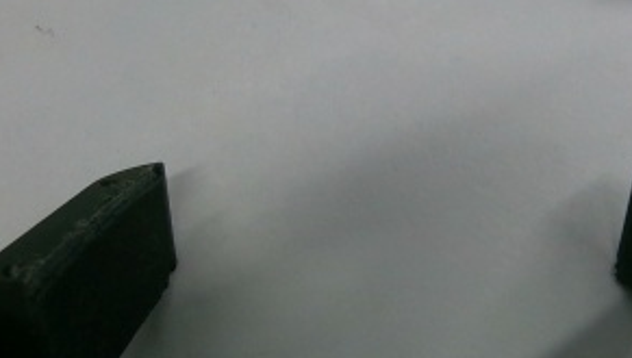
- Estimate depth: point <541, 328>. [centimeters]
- 9.5 centimeters or so.
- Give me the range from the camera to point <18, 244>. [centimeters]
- Estimated at 6.5 centimeters.
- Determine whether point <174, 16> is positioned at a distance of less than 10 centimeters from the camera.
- no
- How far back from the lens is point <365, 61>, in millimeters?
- Roughly 123 millimeters from the viewpoint.
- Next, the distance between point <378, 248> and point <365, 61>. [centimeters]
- Roughly 5.0 centimeters in a straight line.
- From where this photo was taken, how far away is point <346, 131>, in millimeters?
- Its depth is about 116 millimeters.
